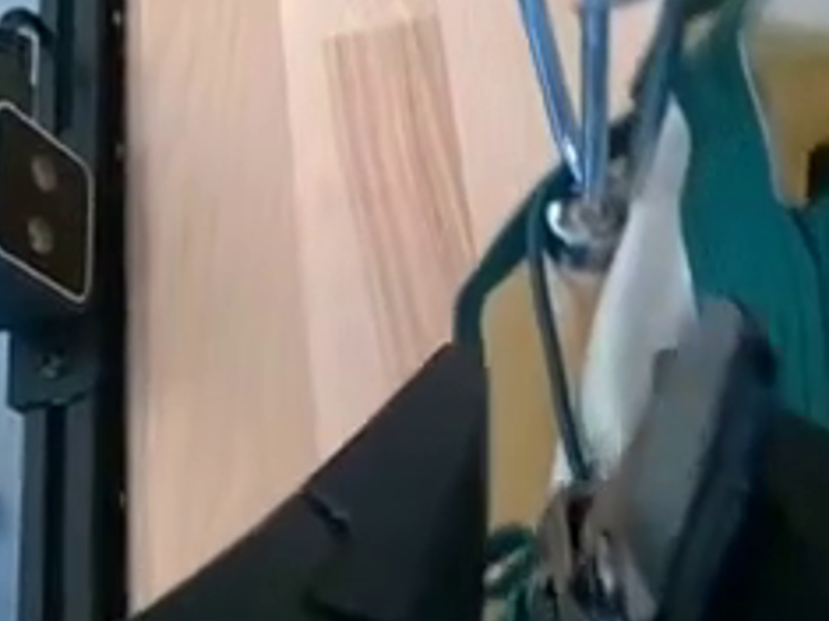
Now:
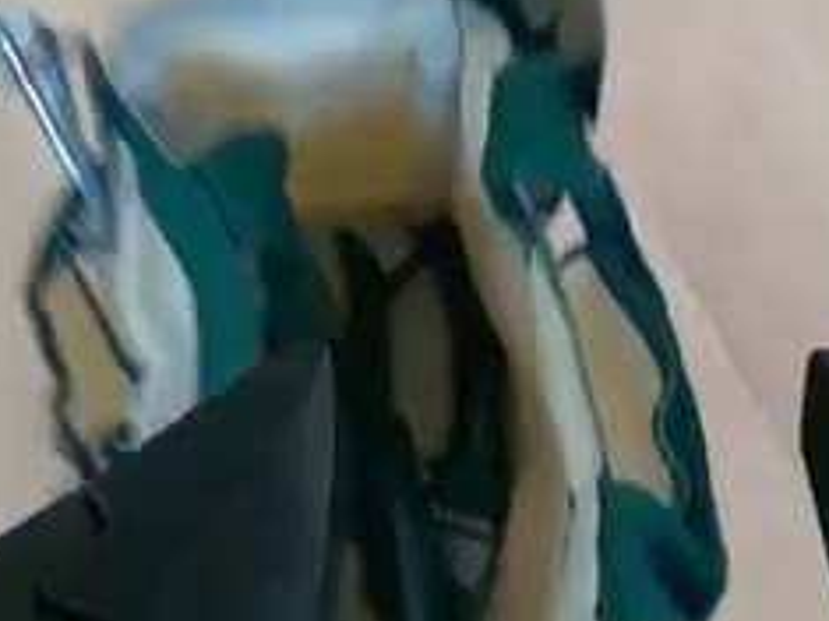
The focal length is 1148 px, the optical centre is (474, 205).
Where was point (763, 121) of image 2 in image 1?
out of view
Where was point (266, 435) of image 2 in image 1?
on the gripper
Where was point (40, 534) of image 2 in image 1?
on the gripper
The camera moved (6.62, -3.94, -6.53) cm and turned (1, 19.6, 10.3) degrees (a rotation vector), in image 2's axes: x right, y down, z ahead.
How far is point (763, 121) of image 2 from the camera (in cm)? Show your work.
Match in image 1: out of view, so can't triangulate
Estimated depth: about 40.6 cm
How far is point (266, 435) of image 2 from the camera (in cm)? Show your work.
Match in image 1: it moves with the camera, so can't triangulate
Estimated depth: about 8.3 cm
